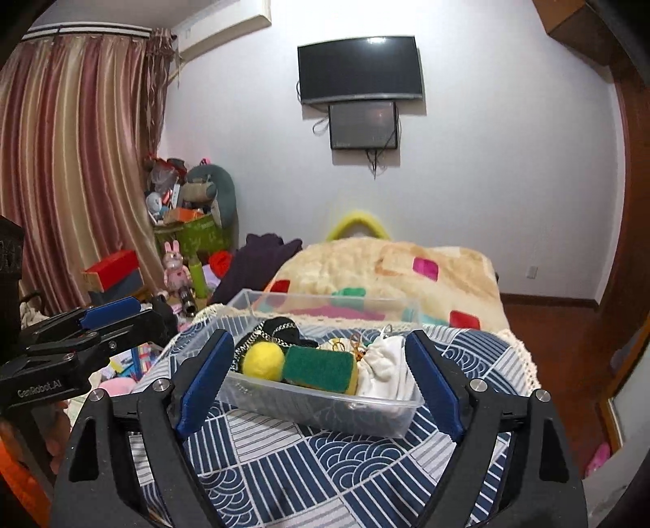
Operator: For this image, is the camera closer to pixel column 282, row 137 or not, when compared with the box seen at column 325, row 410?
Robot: no
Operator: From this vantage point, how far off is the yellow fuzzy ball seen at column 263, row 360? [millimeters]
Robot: It's 229 millimeters away.
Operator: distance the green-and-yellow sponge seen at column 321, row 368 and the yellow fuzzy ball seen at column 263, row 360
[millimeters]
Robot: I'd say 61 millimeters.
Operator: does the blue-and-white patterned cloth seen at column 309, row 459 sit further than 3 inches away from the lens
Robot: yes
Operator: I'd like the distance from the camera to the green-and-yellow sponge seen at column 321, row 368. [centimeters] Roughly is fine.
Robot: 21 centimeters, roughly.
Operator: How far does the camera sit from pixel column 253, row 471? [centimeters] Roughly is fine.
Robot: 18 centimeters from the camera.
